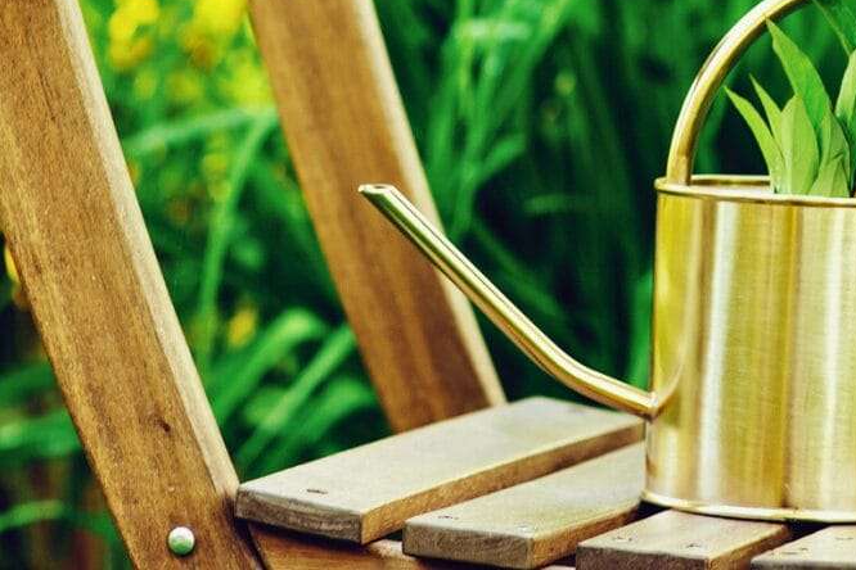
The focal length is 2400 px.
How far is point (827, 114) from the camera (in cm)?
102.2
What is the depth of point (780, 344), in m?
1.01
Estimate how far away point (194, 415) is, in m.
1.04
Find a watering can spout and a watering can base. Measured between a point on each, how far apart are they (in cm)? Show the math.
Watering can spout: at (504, 306), depth ≈ 106.7 cm
Watering can base: at (789, 511), depth ≈ 101.7 cm
Gap across the image ≈ 15.0 cm
Depth gap = 106.7 - 101.7 = 5.0 cm
Distance = sqrt(gap across the image^2 + depth gap^2) = sqrt(15.0^2 + 5.0^2) = 15.8 cm
